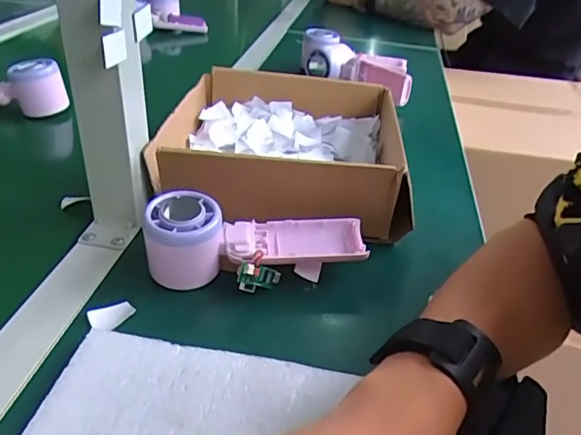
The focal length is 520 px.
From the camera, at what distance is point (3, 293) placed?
29.48 inches

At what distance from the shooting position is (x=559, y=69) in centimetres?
133.5

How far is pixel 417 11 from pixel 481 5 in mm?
134

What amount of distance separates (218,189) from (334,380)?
0.19 m

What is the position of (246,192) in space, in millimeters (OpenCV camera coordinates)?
(-37, -21, 432)

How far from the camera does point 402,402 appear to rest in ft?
0.79

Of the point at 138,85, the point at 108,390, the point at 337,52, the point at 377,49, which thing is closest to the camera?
the point at 108,390

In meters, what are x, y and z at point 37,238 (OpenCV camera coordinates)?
(-0.352, 0.029, 0.724)

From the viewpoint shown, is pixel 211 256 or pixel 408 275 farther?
pixel 408 275

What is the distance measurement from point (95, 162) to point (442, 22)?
861 mm

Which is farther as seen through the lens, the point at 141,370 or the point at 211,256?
the point at 211,256

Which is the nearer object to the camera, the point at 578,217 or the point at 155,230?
the point at 578,217

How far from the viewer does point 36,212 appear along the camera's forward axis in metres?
0.71

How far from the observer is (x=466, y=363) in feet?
0.84

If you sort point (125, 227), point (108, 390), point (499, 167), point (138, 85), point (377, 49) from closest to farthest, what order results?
point (108, 390)
point (138, 85)
point (125, 227)
point (499, 167)
point (377, 49)

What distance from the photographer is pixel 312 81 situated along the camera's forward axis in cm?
56.9

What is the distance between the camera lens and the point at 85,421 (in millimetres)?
283

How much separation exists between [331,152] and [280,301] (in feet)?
0.69

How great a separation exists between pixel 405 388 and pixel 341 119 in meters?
0.38

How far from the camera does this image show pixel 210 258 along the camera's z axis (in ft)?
1.26

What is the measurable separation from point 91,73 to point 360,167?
0.21m

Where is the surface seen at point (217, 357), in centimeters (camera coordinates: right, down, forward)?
(-4.5, 8.7, 32.3)

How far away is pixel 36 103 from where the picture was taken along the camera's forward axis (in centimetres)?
59.7
